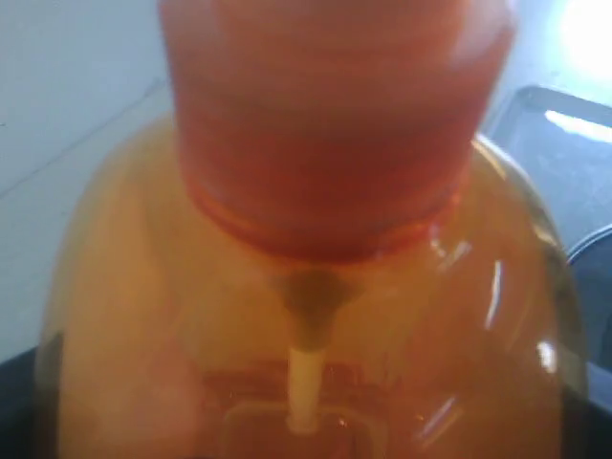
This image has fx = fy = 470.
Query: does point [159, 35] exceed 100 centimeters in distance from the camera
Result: No
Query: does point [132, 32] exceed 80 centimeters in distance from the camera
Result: No
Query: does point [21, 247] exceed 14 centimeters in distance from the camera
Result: Yes
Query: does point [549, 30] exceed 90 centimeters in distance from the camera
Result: No
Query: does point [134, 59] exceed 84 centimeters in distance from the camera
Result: No
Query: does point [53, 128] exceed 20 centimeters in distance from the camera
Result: Yes
